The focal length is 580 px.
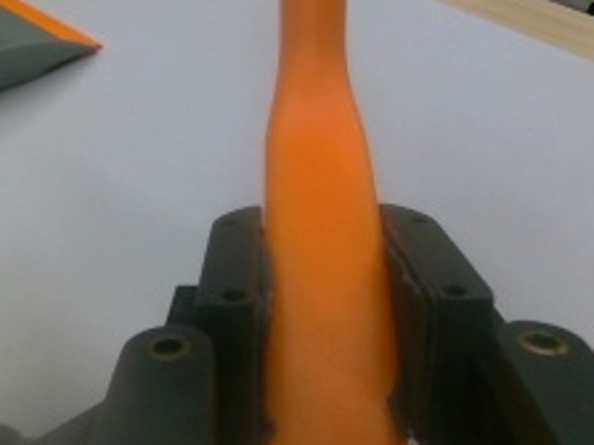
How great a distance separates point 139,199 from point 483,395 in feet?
0.601

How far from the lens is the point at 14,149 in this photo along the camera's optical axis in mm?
243

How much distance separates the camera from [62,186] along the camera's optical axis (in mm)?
230

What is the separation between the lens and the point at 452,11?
0.354 m

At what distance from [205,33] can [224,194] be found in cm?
12.7

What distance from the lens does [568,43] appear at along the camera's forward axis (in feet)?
1.249

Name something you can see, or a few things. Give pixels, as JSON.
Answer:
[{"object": "brush", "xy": [319, 287]}]

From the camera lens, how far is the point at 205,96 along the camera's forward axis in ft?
0.915

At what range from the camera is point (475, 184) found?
25.4 centimetres

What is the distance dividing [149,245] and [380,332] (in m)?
0.147

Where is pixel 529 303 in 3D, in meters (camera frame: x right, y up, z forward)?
(0.084, -0.029, 0.213)

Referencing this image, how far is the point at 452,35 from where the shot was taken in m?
0.335

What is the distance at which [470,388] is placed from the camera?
74 mm

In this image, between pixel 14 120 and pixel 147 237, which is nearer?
pixel 147 237

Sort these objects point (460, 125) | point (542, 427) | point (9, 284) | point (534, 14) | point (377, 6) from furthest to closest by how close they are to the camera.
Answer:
1. point (534, 14)
2. point (377, 6)
3. point (460, 125)
4. point (9, 284)
5. point (542, 427)

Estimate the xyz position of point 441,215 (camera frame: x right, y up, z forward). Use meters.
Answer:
(0.059, 0.003, 0.239)

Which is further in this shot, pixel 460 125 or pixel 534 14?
pixel 534 14

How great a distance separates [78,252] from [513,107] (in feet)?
0.718
